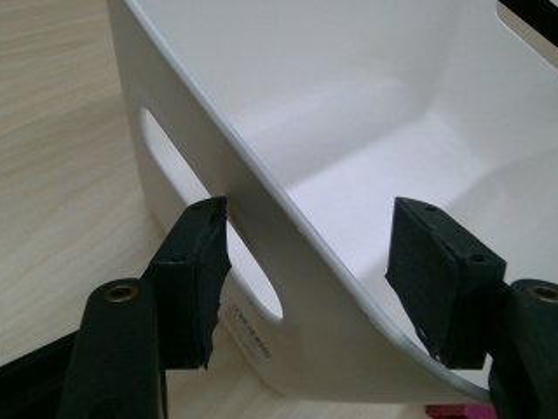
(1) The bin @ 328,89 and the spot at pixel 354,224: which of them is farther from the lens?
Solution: bin @ 328,89
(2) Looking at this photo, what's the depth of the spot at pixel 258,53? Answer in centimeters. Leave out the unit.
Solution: 23
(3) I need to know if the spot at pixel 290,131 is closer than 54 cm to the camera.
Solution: yes
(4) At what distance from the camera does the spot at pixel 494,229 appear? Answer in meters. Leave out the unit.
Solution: 0.27
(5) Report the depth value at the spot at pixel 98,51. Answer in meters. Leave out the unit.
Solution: 0.27
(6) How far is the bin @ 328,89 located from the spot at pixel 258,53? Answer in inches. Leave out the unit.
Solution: 3
